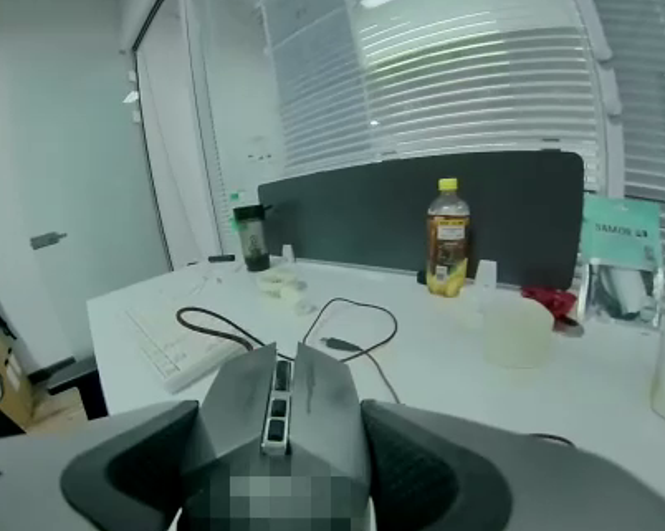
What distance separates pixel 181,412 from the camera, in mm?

76

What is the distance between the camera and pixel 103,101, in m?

1.115

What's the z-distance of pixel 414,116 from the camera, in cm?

52.4

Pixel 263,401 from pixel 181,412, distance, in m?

0.034

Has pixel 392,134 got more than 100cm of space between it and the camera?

Nope

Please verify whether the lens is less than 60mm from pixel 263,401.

Nope

